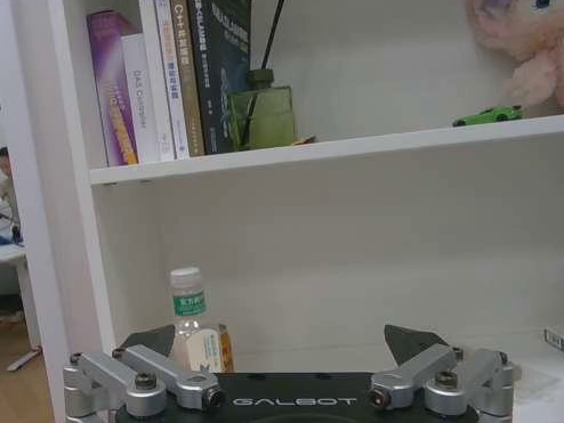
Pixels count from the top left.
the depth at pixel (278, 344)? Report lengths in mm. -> 798 mm.
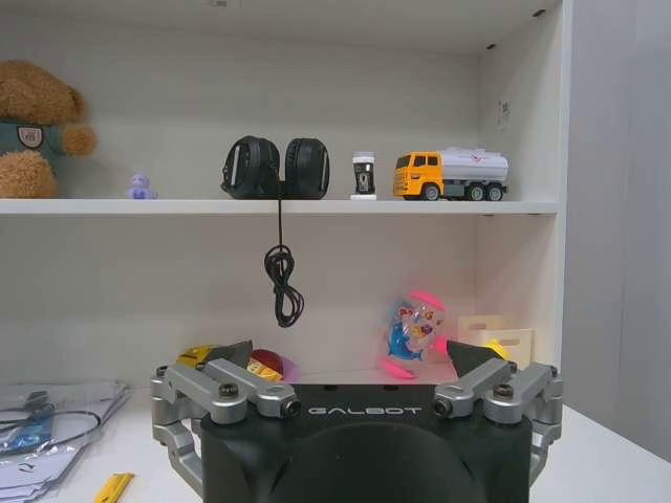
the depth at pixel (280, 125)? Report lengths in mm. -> 804 mm.
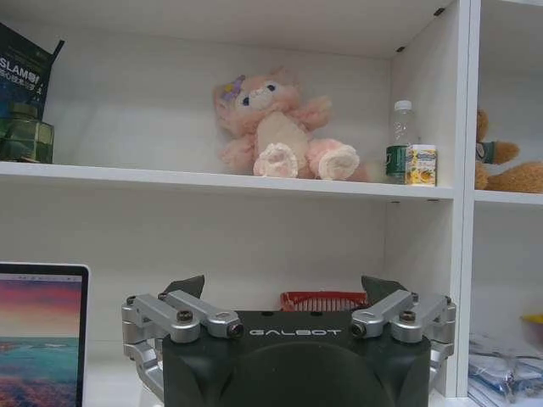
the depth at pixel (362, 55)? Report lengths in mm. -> 774 mm.
